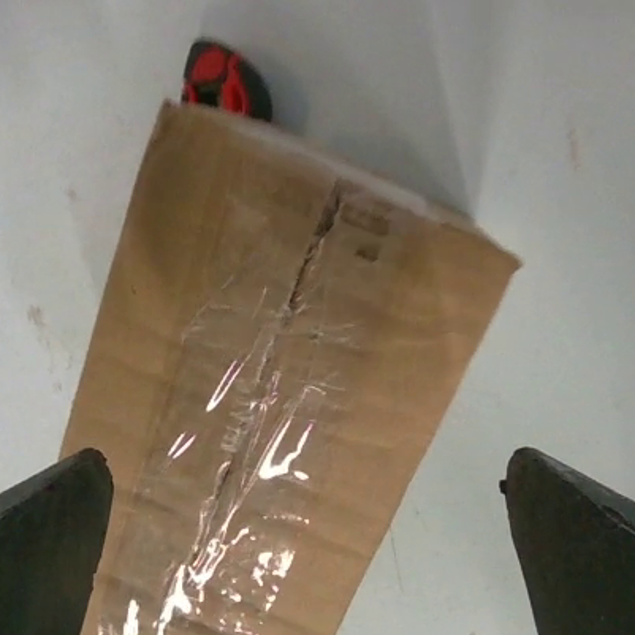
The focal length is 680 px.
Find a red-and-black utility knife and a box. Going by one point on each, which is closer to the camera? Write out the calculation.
Red-and-black utility knife: at (220, 79), depth ≈ 29.4 cm
Box: at (300, 300), depth ≈ 17.3 cm
Comparison: 17.3 < 29.4
Closer to the camera: box
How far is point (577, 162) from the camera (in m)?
0.255
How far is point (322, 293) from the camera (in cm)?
17.2
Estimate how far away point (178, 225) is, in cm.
17.2
